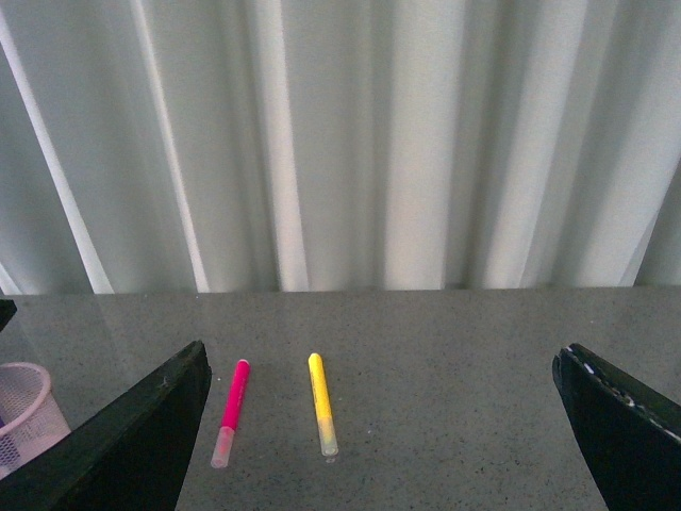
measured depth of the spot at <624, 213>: 589 mm
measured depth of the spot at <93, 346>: 557 mm
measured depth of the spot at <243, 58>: 524 mm
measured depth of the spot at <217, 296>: 653 mm
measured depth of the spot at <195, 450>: 412 mm
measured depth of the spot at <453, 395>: 466 mm
